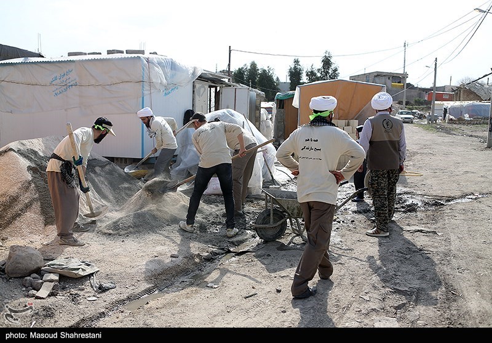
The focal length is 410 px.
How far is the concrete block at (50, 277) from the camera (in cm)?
400.0
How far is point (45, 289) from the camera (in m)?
3.787
